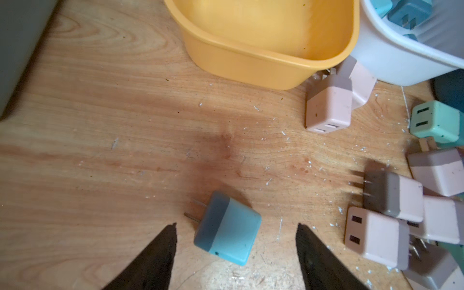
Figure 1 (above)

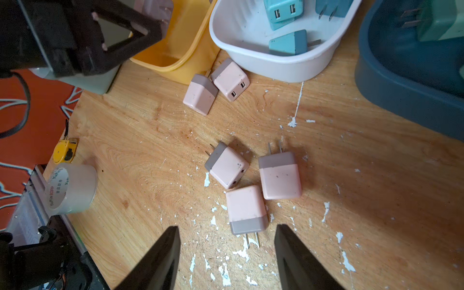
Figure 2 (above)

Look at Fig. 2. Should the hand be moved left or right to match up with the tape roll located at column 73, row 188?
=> left
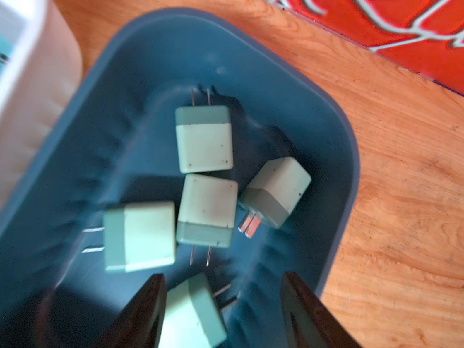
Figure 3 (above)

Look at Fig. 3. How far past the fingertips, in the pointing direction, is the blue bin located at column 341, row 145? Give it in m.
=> Close to 0.064 m.
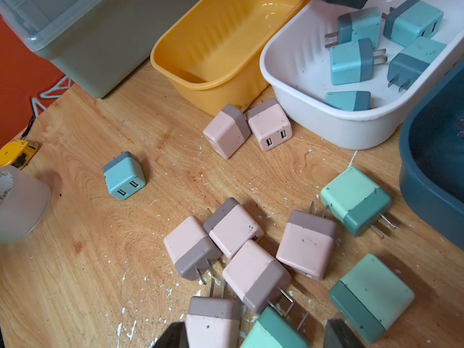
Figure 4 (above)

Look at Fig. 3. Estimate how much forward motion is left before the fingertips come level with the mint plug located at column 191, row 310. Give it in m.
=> 0.018 m more.
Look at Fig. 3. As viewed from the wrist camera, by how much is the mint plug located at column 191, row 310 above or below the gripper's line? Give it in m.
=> 0.052 m down in the tool frame.
